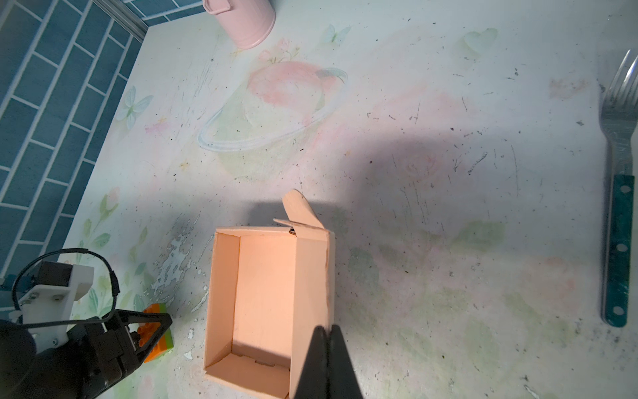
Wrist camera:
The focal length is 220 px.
**Estimate how far the table at x=431, y=165 lies from the spot at x=267, y=251 in the physical scene. (in millimetres) Number only.**
214

**Compare the depth of the spot at x=247, y=132 and the paper box at x=263, y=293. Which is farther?**
spot at x=247, y=132

**depth check: the table at x=431, y=165 vs the spot at x=349, y=36, which is farther**
spot at x=349, y=36

**Could you estimate how far the spot at x=462, y=286 is from the camera? (in millimetres) Number only.**
219

**depth from camera for the spot at x=267, y=251
(in millimetres) Number only.**
274

**the depth at the spot at x=589, y=243? (in millimetres) Number only.**
195

